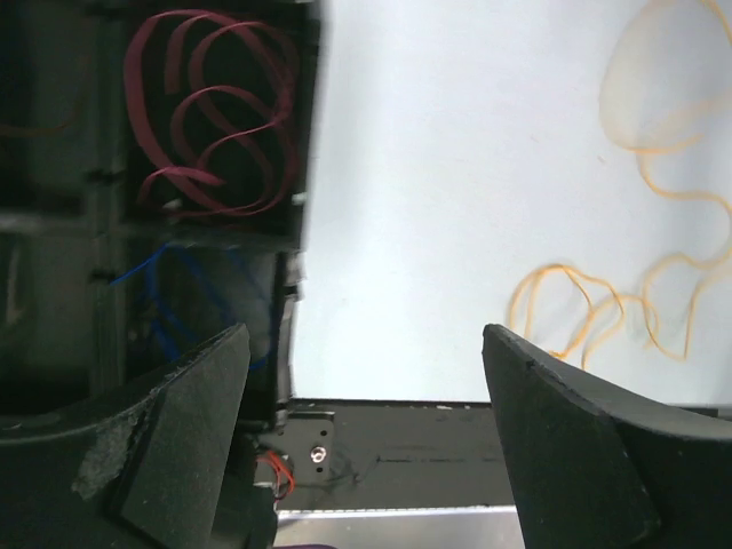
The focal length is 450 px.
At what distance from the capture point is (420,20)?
34.4 cm

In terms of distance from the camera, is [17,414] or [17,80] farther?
[17,414]

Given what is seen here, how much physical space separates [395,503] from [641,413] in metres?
0.439

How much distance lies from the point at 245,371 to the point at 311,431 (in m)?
0.298

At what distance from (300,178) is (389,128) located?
0.385 feet

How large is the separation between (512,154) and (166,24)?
286 mm

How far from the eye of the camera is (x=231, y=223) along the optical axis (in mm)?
341

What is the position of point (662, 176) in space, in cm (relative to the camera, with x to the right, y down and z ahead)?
(27.6, -9.6, 41.8)

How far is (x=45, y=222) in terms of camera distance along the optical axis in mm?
258

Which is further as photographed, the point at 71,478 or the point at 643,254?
the point at 643,254

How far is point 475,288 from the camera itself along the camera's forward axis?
0.414m

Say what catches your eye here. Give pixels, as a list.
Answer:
- red cable [216, 120]
- dark blue cable [152, 281]

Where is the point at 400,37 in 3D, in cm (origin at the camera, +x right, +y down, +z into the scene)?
(2.4, -18.7, 34.5)

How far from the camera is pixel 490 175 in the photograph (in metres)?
0.387

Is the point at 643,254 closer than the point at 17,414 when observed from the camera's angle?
No

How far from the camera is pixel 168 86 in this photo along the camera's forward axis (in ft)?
1.050

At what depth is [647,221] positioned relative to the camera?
428 millimetres

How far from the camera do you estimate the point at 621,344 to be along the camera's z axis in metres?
0.462
